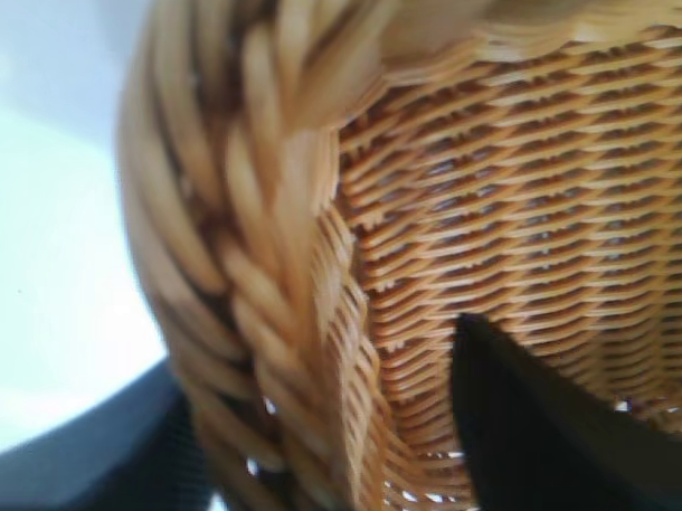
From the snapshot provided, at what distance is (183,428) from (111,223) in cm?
8.7

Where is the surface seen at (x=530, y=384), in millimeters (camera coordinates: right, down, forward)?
(29, 20, 89)

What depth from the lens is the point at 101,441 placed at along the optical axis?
2.88 inches

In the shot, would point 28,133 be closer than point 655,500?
No

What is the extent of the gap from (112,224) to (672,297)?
6.48 inches

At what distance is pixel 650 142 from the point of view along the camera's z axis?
15.2 cm

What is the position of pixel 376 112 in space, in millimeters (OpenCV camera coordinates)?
(8, -34, 136)

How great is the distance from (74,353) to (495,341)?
4.89 inches

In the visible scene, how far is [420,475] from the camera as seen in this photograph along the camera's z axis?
0.175 meters

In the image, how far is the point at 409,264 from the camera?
0.498 ft

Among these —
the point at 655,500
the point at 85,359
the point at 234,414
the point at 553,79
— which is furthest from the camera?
the point at 85,359

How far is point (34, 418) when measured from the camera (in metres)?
0.176

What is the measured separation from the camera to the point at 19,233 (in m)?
0.154

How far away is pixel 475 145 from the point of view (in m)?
0.142

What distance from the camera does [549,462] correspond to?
7.4 centimetres

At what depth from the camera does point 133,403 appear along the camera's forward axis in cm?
8.5

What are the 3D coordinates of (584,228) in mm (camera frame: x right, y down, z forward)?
(67, -7, 159)

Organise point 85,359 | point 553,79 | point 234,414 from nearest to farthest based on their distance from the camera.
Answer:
point 234,414
point 553,79
point 85,359

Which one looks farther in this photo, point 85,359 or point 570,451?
point 85,359

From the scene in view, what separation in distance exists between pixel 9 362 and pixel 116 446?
117 millimetres

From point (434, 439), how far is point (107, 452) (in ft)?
0.412

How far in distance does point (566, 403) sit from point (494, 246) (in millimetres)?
76

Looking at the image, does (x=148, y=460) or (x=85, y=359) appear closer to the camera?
(x=148, y=460)
